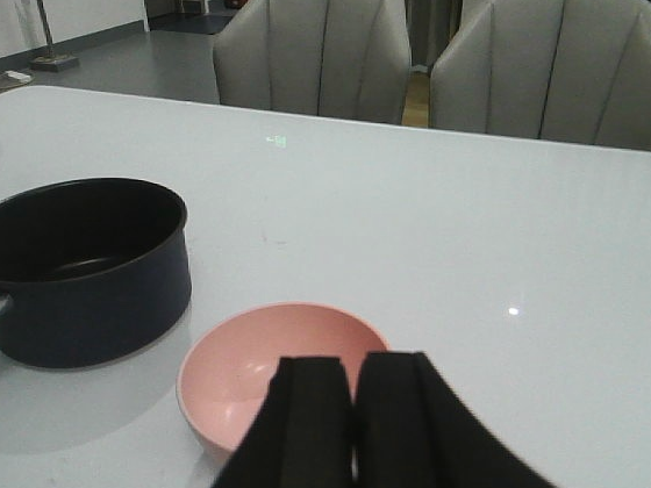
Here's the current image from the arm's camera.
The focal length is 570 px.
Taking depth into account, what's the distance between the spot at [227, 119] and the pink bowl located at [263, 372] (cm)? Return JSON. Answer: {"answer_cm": 61.4}
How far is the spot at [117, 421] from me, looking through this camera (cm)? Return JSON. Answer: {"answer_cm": 39.7}
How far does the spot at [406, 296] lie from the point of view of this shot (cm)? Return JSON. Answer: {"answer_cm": 51.6}
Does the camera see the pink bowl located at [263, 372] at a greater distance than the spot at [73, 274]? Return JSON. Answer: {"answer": false}
